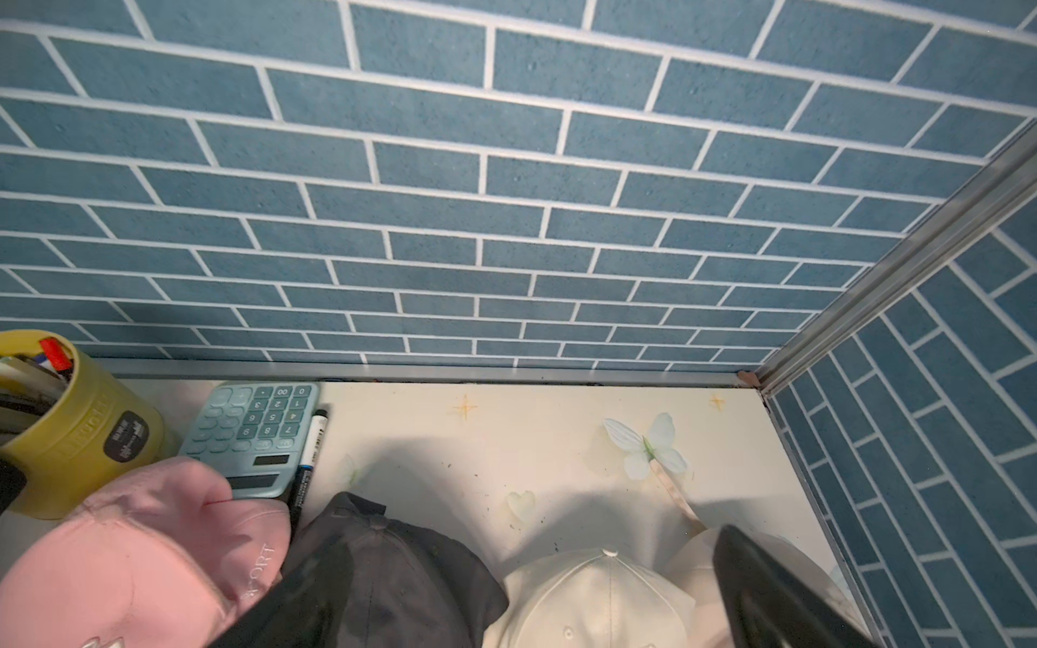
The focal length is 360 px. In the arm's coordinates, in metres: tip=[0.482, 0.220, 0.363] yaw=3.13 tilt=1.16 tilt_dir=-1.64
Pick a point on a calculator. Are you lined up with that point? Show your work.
Calculator: at (252, 437)
Spot straight below the gripper: (478, 625)
Error right in the picture ≈ -0.268 m
Error up in the picture ≈ 0.153 m
Picture right, in the arm's axes = (cos(yaw), sin(yaw)) = (cos(3.13), sin(3.13)) = (-1.000, 0.012)
Picture up, in the arm's axes = (-sin(yaw), cos(yaw)) = (-0.012, -1.000)
Move = error right × picture right + error up × picture up = -0.268 × (-1.000, 0.012) + 0.153 × (-0.012, -1.000) = (0.266, -0.156) m
New position = tip + move = (0.482, 0.220) + (0.266, -0.156) = (0.748, 0.064) m
Distance to move = √(0.266² + (-0.156)²) = 0.308 m
Lined up (within 0.02 m)? 0.308 ≥ 0.02, so no
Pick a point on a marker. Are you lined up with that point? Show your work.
Marker: at (305, 466)
Spot straight below the gripper: (478, 625)
Error right in the picture ≈ -0.205 m
Error up in the picture ≈ 0.130 m
Picture right, in the arm's axes = (cos(yaw), sin(yaw)) = (cos(3.13), sin(3.13)) = (-1.000, 0.012)
Picture up, in the arm's axes = (-sin(yaw), cos(yaw)) = (-0.012, -1.000)
Move = error right × picture right + error up × picture up = -0.205 × (-1.000, 0.012) + 0.130 × (-0.012, -1.000) = (0.203, -0.132) m
New position = tip + move = (0.482, 0.220) + (0.203, -0.132) = (0.685, 0.088) m
Distance to move = √(0.203² + (-0.132)²) = 0.242 m
Lined up (within 0.02 m)? 0.242 ≥ 0.02, so no
